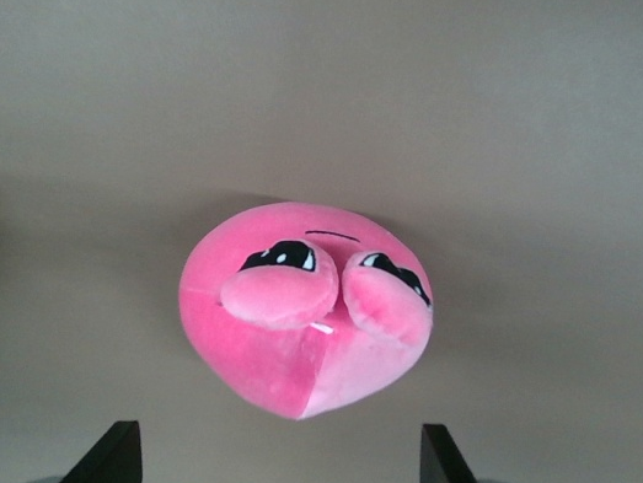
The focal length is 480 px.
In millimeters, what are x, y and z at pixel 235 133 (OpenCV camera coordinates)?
(-68, -85, 379)

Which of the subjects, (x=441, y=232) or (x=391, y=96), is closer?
(x=391, y=96)

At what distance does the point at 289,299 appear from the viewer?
0.740 feet

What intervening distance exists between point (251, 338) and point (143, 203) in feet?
0.568

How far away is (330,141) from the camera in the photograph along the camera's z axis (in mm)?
382

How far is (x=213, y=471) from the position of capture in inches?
18.51

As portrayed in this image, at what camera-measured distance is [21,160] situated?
0.380 metres

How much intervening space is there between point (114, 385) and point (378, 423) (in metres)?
0.254

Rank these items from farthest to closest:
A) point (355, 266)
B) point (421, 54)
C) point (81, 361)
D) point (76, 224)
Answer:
point (81, 361) → point (76, 224) → point (421, 54) → point (355, 266)

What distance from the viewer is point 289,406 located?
0.301 meters

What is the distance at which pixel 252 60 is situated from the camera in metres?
0.364

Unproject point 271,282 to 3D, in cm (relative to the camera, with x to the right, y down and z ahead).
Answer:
(-2.4, 2.0, 23.1)

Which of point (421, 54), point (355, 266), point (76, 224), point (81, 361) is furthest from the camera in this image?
point (81, 361)

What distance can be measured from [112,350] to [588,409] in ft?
1.511

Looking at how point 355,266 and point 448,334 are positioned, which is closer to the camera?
point 355,266

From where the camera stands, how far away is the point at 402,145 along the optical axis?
1.262 feet

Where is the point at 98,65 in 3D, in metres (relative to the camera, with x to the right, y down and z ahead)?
(-0.168, -0.133, 0.362)

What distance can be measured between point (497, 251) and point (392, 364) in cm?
16.3

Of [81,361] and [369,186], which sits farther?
[81,361]

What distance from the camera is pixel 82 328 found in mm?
422

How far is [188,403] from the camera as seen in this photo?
44.7 centimetres

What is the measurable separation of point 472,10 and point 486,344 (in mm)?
281

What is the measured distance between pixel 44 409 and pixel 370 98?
1.361ft
